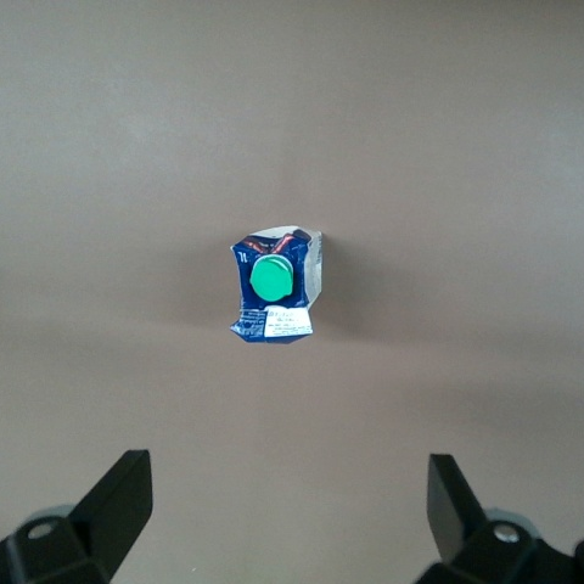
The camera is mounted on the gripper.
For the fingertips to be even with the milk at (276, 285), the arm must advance 0.19 m.
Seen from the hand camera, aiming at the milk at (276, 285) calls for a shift up.
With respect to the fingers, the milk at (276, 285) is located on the left.
